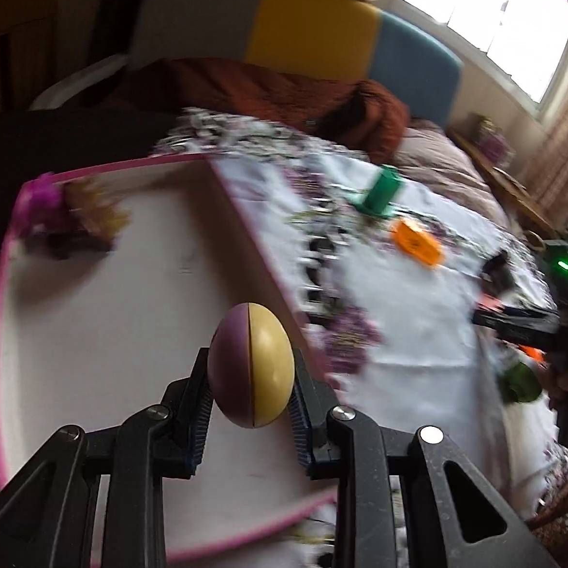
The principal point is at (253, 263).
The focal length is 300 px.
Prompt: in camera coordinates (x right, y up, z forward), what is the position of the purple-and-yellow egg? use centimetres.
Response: [0.1, -2.4, 7.9]

